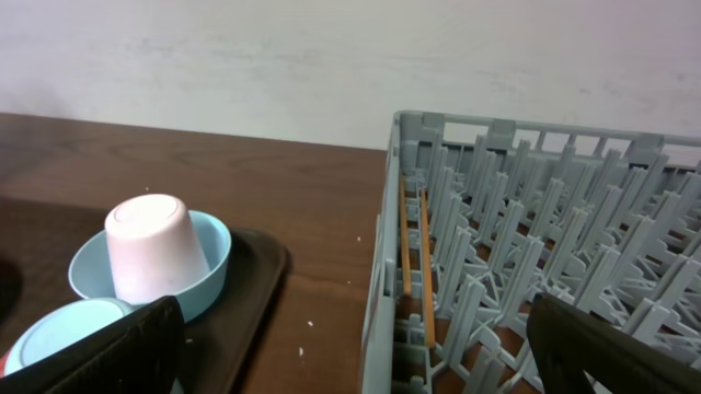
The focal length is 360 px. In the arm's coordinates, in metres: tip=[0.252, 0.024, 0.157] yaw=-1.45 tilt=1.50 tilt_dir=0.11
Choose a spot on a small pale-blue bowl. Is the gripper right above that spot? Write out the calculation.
Small pale-blue bowl: pixel (89, 271)
Going straight down, the gripper lands: below the image
Offset right in the image ~ -0.200 m
Offset up in the image ~ 0.146 m
Image right, in the arm's axes = (cos(yaw), sin(yaw)) = (cos(-1.45), sin(-1.45)) = (0.121, -0.993)
Image up, in the arm's axes = (-sin(yaw), cos(yaw)) = (0.993, 0.121)
Move = offset right * image right + offset up * image up = -0.200 * (0.121, -0.993) + 0.146 * (0.993, 0.121) = (0.121, 0.216) m
Goal = tip + move = (0.252, 0.024) + (0.121, 0.216) = (0.373, 0.240) m
Length of the move = sqrt(0.121**2 + 0.216**2) = 0.248 m
Lined up (within 0.02 m)? 0.248 >= 0.02, so no
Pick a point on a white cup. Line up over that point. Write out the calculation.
White cup: pixel (157, 255)
Going straight down, the gripper lands: below the image
Offset right in the image ~ -0.134 m
Offset up in the image ~ 0.134 m
Image right, in the arm's axes = (cos(yaw), sin(yaw)) = (cos(-1.45), sin(-1.45)) = (0.121, -0.993)
Image up, in the arm's axes = (-sin(yaw), cos(yaw)) = (0.993, 0.121)
Move = offset right * image right + offset up * image up = -0.134 * (0.121, -0.993) + 0.134 * (0.993, 0.121) = (0.117, 0.149) m
Goal = tip + move = (0.252, 0.024) + (0.117, 0.149) = (0.369, 0.173) m
Length of the move = sqrt(0.117**2 + 0.149**2) = 0.189 m
Lined up before moving (within 0.02 m)? 0.189 >= 0.02, so no
